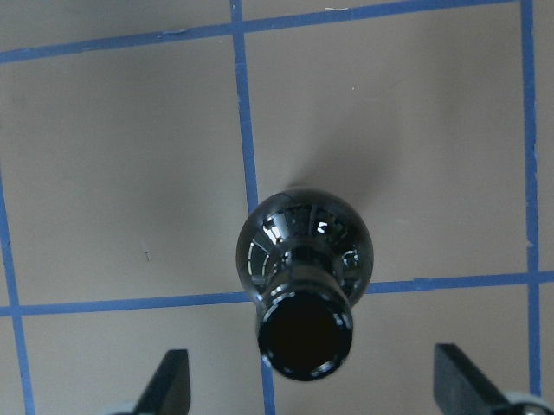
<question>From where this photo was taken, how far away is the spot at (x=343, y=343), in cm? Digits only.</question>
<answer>10.9</answer>
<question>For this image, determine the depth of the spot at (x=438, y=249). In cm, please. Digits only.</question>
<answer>35.1</answer>
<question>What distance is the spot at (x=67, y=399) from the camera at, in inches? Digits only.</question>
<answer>15.4</answer>
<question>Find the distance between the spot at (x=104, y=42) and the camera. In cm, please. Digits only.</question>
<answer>35.5</answer>
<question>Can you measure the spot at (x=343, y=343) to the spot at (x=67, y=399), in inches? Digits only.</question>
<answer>15.4</answer>
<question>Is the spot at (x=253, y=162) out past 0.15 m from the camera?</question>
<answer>yes</answer>
